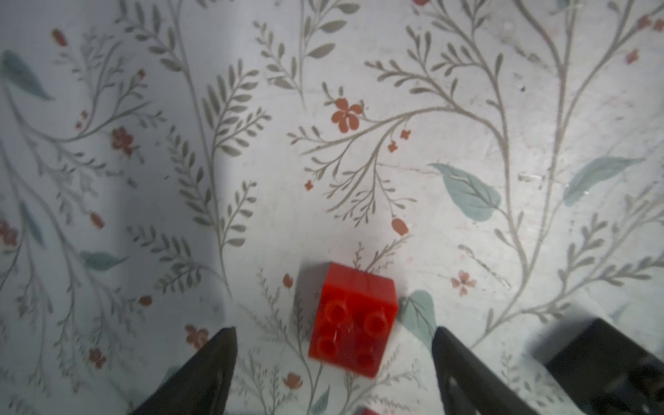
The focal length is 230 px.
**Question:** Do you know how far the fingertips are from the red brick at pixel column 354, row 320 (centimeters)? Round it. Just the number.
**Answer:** 1

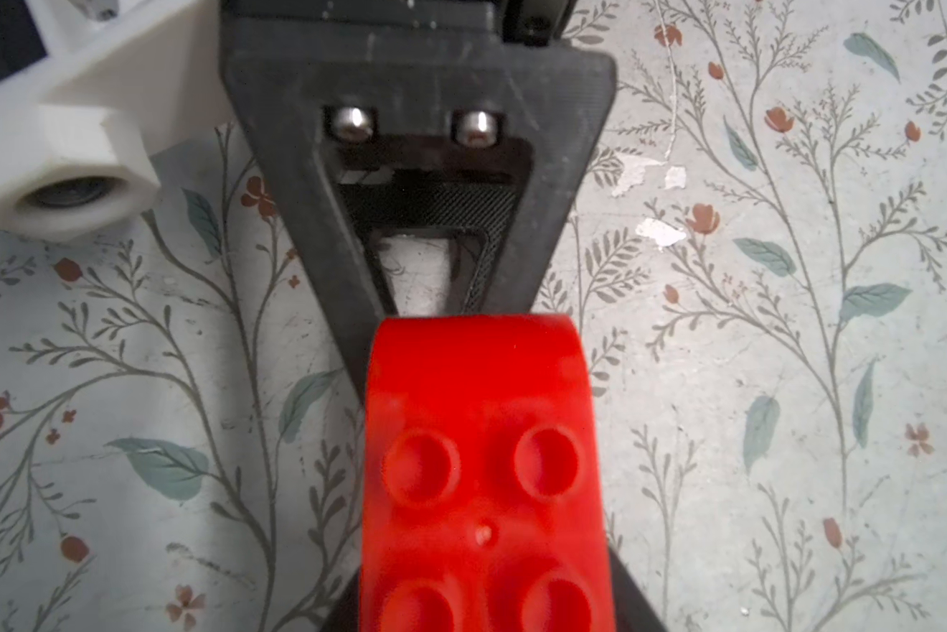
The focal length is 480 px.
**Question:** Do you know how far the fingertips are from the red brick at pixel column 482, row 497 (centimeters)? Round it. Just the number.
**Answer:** 4

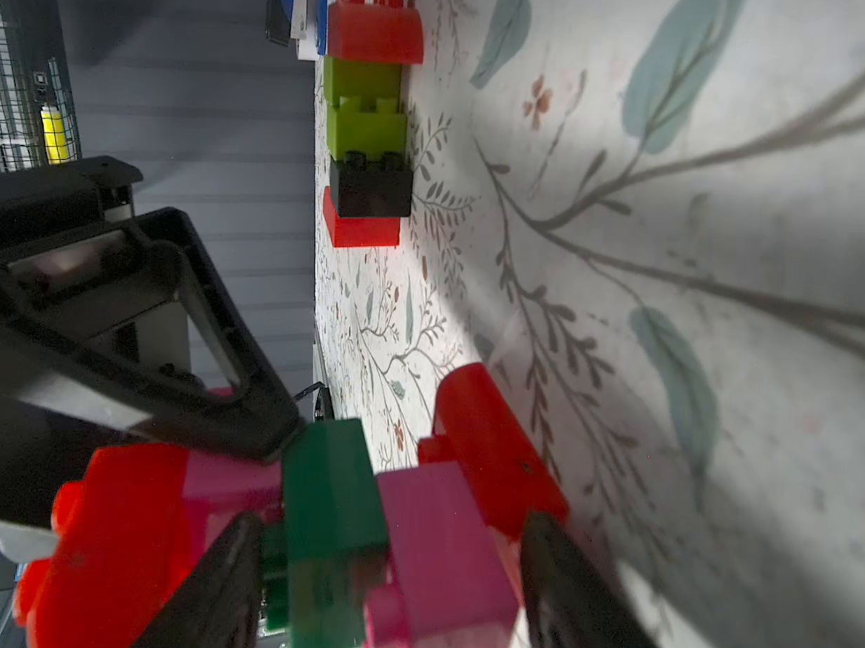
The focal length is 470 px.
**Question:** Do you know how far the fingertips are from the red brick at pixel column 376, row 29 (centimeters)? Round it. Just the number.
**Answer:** 16

